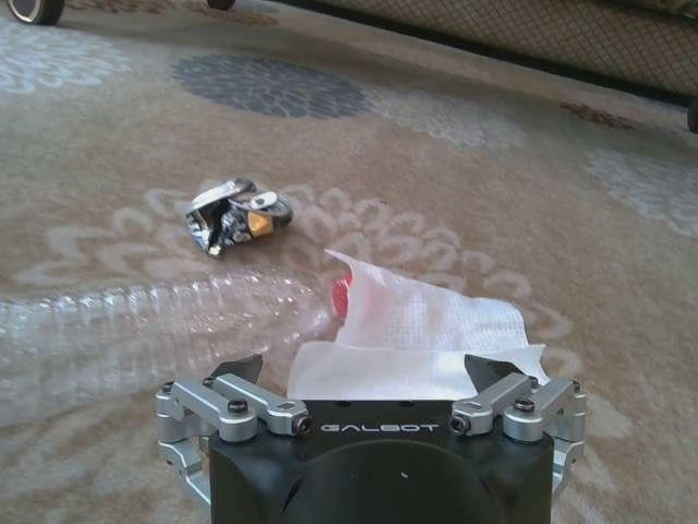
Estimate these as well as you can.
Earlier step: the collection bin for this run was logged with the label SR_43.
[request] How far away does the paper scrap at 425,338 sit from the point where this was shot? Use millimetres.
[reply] It's about 315 mm away.
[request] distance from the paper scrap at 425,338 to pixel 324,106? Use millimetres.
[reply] Roughly 556 mm.
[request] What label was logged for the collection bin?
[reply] The collection bin was logged with the label SR_43.
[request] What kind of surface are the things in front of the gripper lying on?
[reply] A patterned beige carpet
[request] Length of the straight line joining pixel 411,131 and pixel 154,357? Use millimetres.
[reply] The distance is about 600 mm.
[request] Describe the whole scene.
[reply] A gripper with metal-jointed fingers is held over a beige carpet with a floral pattern. In front of it are a clear plastic bottle with a red cap, white tissue-like sheets and a crushed metallic item. The base of a piece of furniture is visible in the background.
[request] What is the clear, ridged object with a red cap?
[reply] A plastic bottle
